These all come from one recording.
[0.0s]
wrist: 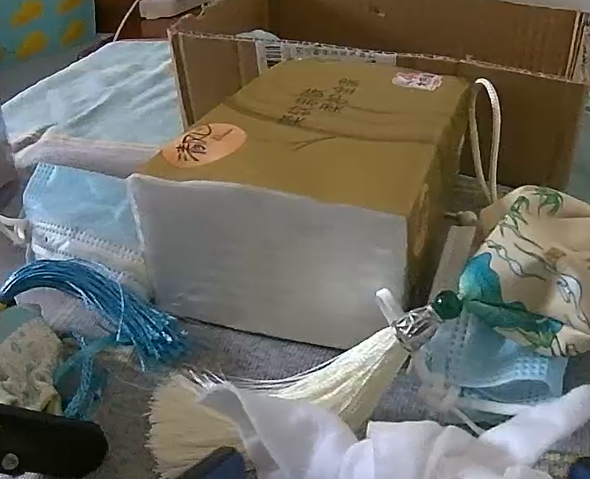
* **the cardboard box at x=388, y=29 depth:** 40.4 cm.
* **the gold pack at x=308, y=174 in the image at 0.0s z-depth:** 18.6 cm.
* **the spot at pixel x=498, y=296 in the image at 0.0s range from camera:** 15.8 cm.
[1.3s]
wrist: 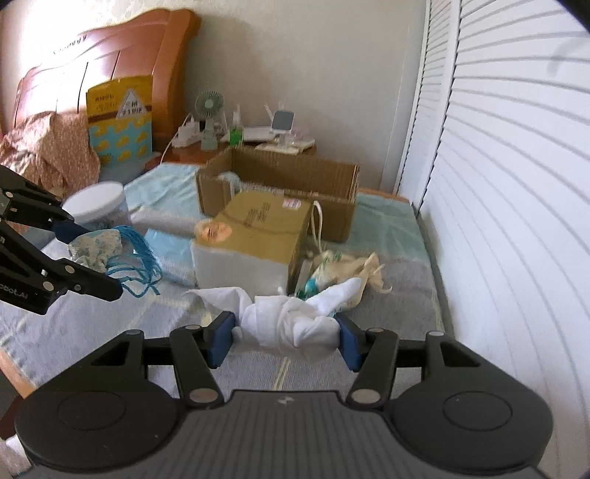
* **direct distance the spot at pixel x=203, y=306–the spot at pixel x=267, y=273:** 7.7 cm.
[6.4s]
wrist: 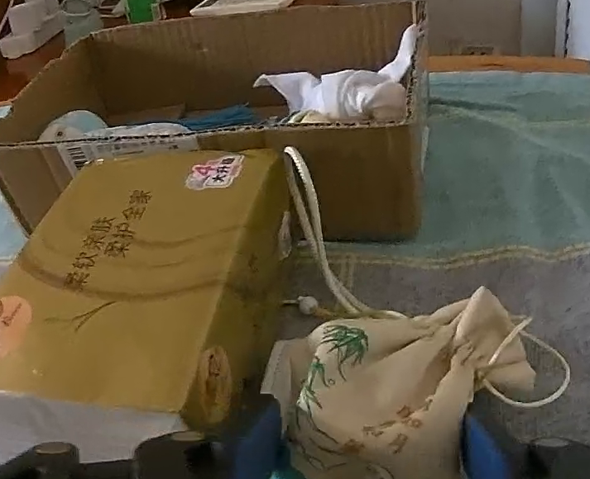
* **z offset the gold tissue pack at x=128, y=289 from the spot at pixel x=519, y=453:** 10.0 cm.
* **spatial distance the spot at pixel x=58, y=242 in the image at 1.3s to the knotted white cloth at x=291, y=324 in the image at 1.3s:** 43.1 cm.
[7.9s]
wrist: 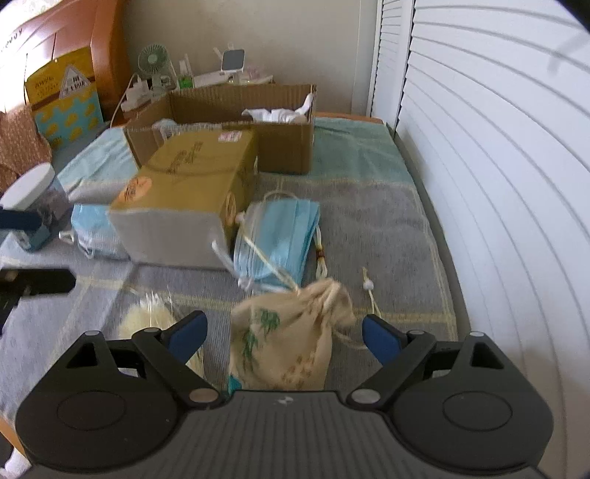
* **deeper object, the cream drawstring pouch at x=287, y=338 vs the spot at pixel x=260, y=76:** The spot at pixel x=260, y=76.
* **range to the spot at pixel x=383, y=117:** 65.9 cm.
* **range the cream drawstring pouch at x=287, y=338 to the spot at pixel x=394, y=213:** 16.8 cm.
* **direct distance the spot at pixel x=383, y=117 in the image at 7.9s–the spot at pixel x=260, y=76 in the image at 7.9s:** 41.3 cm.
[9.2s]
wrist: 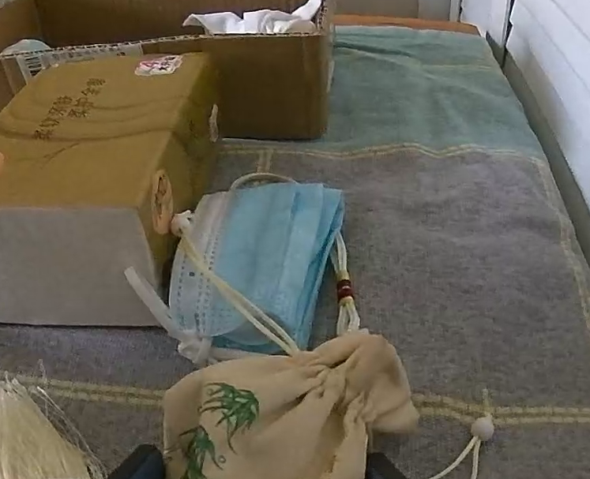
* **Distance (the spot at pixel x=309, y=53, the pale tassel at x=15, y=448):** 22.0 cm.
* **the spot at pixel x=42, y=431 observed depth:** 17.2 cm.
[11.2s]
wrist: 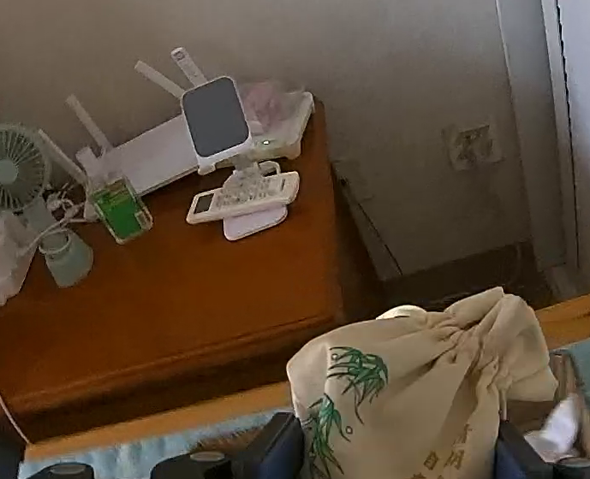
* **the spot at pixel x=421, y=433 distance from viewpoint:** 12.0 cm.
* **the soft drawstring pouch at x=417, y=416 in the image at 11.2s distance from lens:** 12.2 cm.
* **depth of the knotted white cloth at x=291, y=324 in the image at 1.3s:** 11.8 cm.
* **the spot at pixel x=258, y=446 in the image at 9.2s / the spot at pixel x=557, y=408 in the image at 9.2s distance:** 11.7 cm.
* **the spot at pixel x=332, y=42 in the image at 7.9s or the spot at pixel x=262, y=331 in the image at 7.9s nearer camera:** The spot at pixel x=262, y=331 in the image at 7.9s.
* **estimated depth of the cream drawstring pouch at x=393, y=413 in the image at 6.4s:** 13.1 cm.
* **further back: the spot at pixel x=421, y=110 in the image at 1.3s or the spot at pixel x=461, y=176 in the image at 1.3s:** The spot at pixel x=421, y=110 in the image at 1.3s.
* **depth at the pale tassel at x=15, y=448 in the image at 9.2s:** 15.8 cm.
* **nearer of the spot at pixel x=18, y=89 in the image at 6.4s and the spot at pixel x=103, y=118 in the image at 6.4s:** The spot at pixel x=103, y=118 in the image at 6.4s.
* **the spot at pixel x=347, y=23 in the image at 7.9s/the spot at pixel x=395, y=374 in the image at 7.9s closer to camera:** The spot at pixel x=395, y=374 in the image at 7.9s.
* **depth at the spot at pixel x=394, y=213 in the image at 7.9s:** 24.0 cm.
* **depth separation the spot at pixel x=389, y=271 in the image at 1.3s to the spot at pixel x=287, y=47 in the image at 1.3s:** 48.8 cm.
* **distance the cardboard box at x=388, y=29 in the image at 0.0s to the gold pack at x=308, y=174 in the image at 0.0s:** 26.0 cm.
